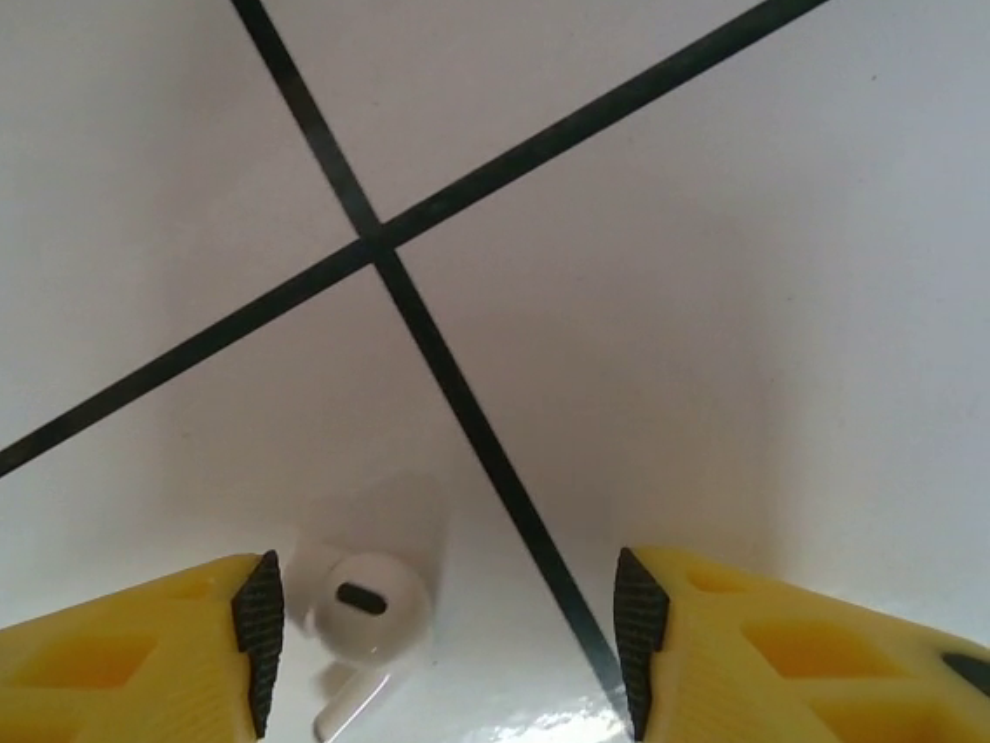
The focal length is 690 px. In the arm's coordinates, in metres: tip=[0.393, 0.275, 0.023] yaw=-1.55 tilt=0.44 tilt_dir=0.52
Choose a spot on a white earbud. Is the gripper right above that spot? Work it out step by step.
White earbud: pixel (372, 613)
Going straight down, the gripper lands at: (459, 561)
Gap right in the picture ≈ -0.013 m
Gap up in the picture ≈ -0.009 m
Picture right, in the arm's axes = (cos(yaw), sin(yaw)) = (cos(-1.55), sin(-1.55)) = (0.021, -1.000)
Picture up, in the arm's axes = (-sin(yaw), cos(yaw)) = (1.000, 0.021)
Move = gap right * picture right + gap up * picture up = -0.013 * (0.021, -1.000) + (-0.009) * (1.000, 0.021) = (-0.009, 0.013) m
Goal = tip + move = (0.393, 0.275) + (-0.009, 0.013) = (0.384, 0.288) m
Distance to move = sqrt((-0.009)^2 + 0.013^2) = 0.016 m
Lined up (within 0.02 m)? 0.016 < 0.02, so yes
